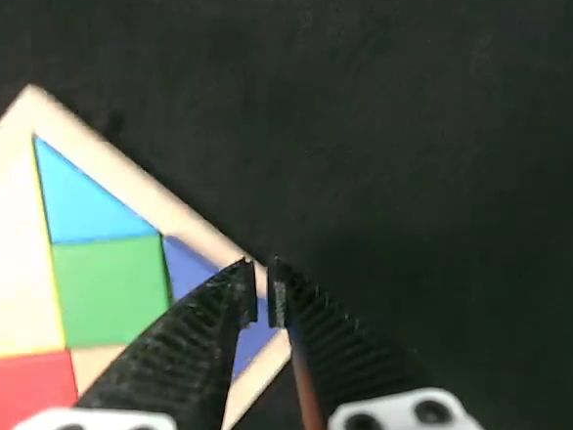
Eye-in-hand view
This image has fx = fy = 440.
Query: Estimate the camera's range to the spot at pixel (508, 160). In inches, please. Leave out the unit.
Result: 6.5
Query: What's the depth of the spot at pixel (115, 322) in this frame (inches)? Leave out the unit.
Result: 6.1
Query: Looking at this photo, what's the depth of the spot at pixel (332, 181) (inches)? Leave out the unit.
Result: 6.3
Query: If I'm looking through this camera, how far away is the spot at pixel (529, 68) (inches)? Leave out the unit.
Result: 6.4
